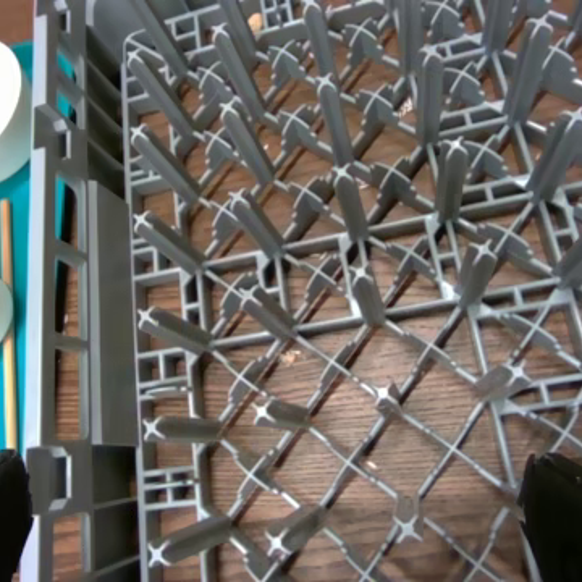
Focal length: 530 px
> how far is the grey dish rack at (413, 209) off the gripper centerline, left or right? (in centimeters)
8.3 centimeters right
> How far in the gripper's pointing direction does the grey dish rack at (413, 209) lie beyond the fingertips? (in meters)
About 0.245 meters
